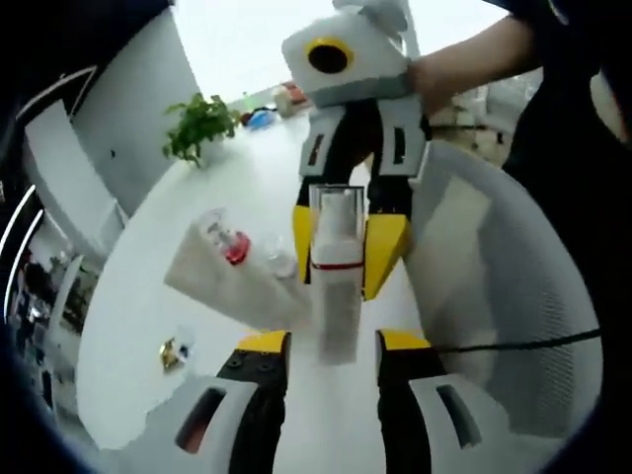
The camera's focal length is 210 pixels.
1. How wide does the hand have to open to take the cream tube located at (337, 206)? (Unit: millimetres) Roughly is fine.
28
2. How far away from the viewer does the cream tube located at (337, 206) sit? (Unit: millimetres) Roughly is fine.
109
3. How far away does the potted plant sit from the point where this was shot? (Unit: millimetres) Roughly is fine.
677
